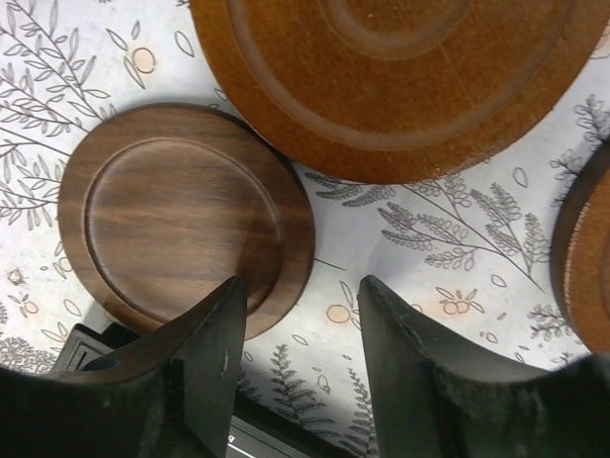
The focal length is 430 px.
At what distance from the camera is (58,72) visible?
135 millimetres

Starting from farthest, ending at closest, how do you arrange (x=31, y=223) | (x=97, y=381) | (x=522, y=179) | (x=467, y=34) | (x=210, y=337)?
1. (x=31, y=223)
2. (x=522, y=179)
3. (x=467, y=34)
4. (x=210, y=337)
5. (x=97, y=381)

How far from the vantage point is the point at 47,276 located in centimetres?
16.5

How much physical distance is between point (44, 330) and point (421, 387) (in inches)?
6.55

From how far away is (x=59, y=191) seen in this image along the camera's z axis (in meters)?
0.144

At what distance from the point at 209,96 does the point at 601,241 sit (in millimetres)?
129

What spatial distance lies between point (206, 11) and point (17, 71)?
0.227ft

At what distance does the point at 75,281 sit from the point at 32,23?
0.090m

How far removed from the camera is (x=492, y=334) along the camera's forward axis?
6.14 inches

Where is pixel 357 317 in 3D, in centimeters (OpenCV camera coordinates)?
(1.9, 3.3, 15.8)

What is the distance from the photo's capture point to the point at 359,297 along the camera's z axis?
0.144 m

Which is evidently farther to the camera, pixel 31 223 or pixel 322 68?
pixel 31 223

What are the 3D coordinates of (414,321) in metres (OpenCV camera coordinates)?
(0.025, 0.021, 0.098)

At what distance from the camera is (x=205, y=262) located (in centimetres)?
15.0

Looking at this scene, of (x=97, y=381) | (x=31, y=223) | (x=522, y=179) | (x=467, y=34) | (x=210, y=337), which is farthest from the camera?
(x=31, y=223)

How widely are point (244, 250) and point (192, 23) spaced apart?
0.072 m

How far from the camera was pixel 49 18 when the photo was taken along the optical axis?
129 millimetres

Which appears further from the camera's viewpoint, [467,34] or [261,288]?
[261,288]

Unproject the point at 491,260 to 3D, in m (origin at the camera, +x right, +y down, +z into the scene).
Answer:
(0.064, 0.011, 0.145)

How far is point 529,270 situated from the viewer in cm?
14.5

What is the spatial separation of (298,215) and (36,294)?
0.113m

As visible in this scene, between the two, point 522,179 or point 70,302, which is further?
point 70,302

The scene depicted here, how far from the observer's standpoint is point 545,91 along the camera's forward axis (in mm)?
114
